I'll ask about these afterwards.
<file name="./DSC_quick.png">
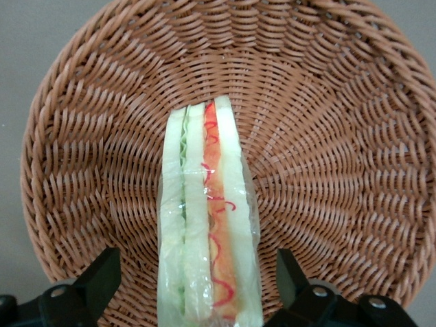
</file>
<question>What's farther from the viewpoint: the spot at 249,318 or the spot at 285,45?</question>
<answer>The spot at 285,45 is farther.</answer>
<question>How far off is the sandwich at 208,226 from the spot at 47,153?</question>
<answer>It's about 13 cm.</answer>
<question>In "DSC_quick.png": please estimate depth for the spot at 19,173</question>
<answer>It's 24 cm away.</answer>
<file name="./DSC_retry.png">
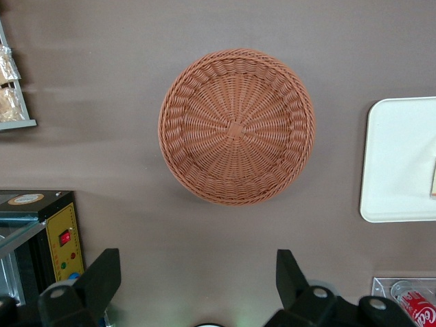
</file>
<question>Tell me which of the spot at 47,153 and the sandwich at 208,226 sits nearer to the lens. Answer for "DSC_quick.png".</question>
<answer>The sandwich at 208,226 is closest.</answer>
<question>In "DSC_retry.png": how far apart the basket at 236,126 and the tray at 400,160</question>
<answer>About 36 cm.</answer>
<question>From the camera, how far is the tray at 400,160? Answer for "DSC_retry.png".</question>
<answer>Close to 55 cm.</answer>
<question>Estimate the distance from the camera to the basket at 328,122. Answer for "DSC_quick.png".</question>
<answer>The depth is 21 cm.</answer>
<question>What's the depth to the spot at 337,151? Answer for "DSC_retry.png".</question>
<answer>Estimated at 56 cm.</answer>
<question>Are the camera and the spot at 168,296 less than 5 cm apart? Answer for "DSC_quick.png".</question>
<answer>No.</answer>
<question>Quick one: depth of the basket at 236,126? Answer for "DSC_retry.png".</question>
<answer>I'd say 54 cm.</answer>
